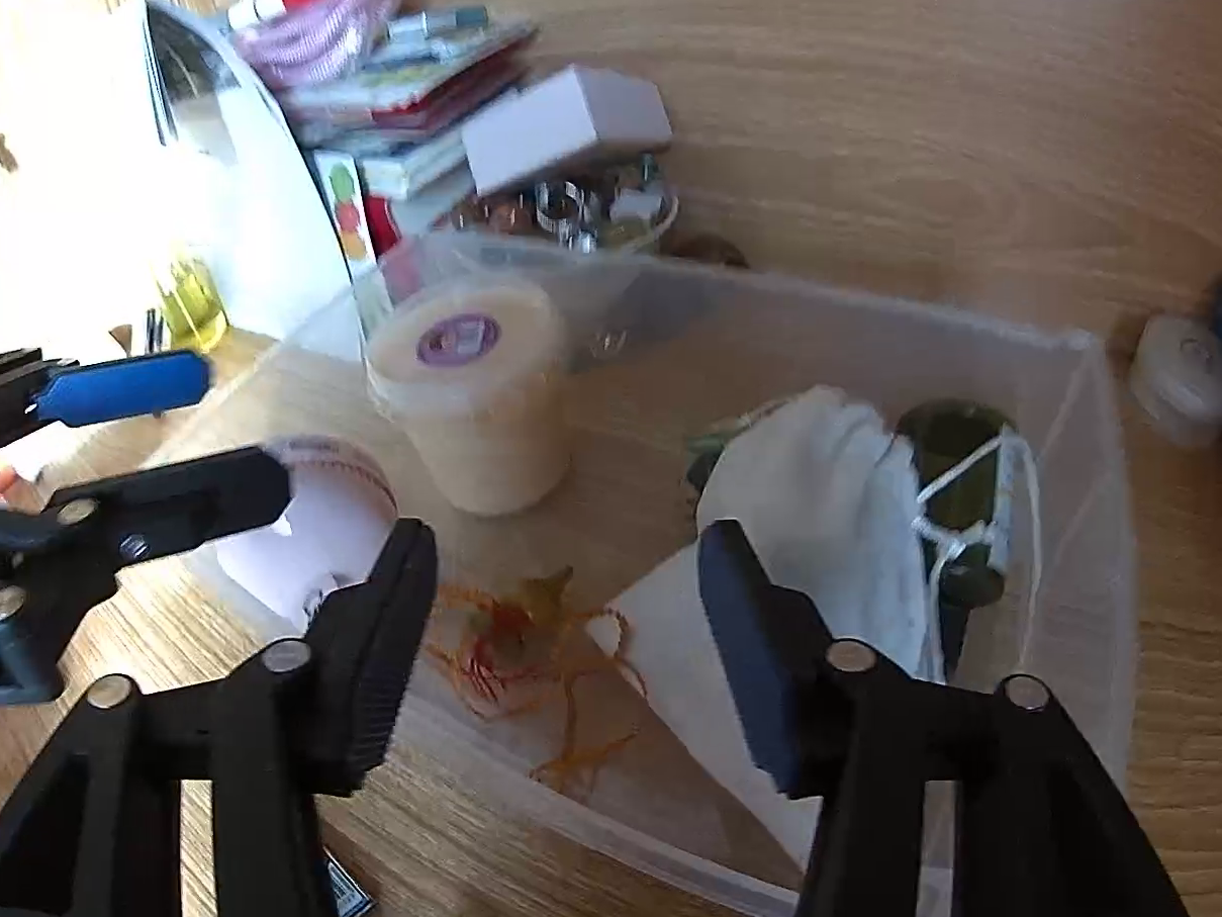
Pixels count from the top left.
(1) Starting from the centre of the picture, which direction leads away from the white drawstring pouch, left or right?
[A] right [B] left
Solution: [B]
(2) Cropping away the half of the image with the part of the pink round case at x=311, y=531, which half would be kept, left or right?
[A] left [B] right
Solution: [B]
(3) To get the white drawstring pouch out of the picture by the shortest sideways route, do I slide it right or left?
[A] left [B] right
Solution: [B]
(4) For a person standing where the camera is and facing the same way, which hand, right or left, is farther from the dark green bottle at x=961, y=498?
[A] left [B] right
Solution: [A]
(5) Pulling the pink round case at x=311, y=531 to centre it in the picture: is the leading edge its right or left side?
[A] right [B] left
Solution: [A]
